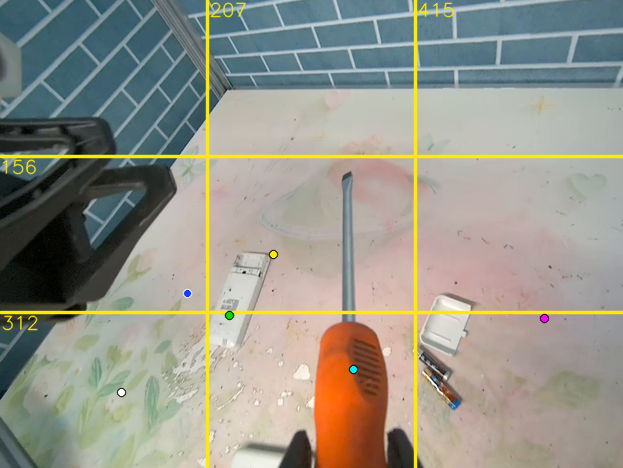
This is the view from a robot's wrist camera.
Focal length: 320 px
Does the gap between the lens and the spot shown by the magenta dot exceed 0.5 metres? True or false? False.
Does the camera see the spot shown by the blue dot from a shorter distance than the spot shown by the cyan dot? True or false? False.
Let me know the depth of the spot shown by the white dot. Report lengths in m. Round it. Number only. 0.46
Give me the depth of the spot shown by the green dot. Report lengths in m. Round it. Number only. 0.43
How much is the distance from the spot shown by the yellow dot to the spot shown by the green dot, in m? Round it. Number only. 0.10
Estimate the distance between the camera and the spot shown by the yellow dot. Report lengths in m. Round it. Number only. 0.47
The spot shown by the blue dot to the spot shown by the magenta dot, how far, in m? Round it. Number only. 0.47
